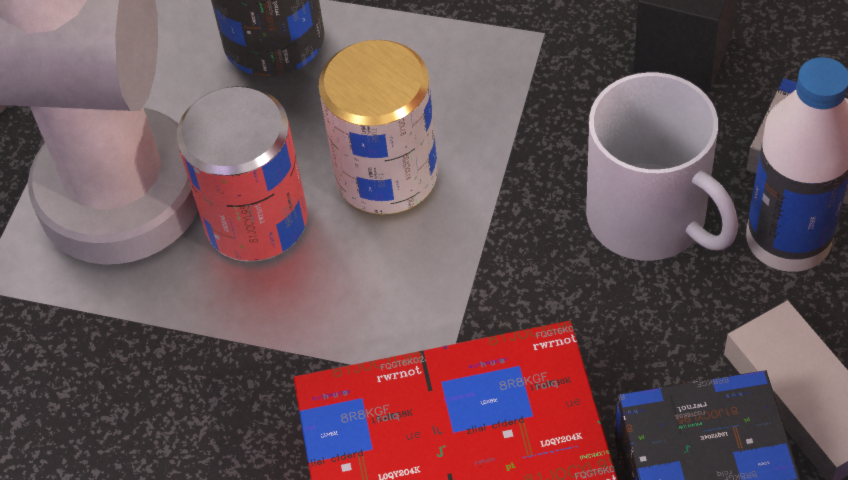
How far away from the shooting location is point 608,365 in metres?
1.063

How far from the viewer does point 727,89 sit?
3.894 feet

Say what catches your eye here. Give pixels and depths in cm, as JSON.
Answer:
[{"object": "bottle", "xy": [802, 171], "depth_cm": 100.2}, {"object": "mug", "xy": [654, 139], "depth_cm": 112.4}]

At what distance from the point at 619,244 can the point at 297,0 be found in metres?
0.293

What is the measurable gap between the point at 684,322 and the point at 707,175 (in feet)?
0.347

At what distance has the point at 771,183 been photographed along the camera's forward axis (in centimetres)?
103.1

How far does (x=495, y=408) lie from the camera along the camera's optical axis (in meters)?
0.986

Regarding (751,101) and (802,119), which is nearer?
(802,119)

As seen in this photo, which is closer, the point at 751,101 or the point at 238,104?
the point at 238,104

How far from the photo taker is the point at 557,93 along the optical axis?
1.195m

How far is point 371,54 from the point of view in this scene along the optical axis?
1082 mm

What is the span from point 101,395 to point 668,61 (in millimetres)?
469

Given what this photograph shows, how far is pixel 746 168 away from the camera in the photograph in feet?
3.758

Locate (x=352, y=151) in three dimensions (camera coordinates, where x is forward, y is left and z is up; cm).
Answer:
(108.3, 4.8, 6.0)

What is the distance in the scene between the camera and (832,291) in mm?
1084

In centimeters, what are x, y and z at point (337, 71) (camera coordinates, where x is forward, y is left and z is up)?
(107.6, 5.8, 11.3)

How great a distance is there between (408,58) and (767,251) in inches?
10.84

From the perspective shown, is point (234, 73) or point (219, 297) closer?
point (219, 297)
